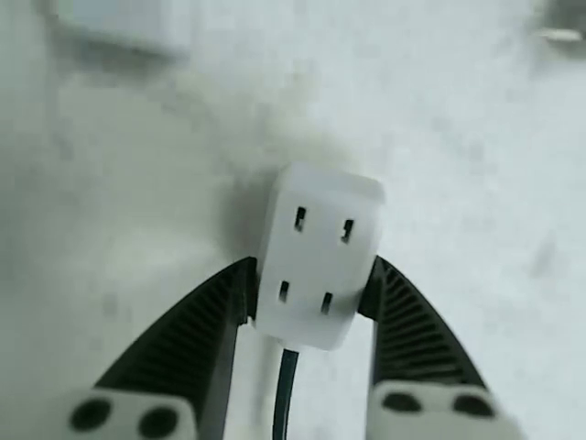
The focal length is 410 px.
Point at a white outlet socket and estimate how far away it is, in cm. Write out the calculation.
Location: (320, 252)
Opposite edges: (300, 344), (334, 170)
Size in the image = sqrt((334 - 300)^2 + (344 - 170)^2) = 177 px
Actual size: about 5.6 cm
Distance from the camera = focal length * actual size / size in the image = 410 * 5.6 / 177 = 13.0 cm
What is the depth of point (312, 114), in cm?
14.5
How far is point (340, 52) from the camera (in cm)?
14.0
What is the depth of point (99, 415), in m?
0.073
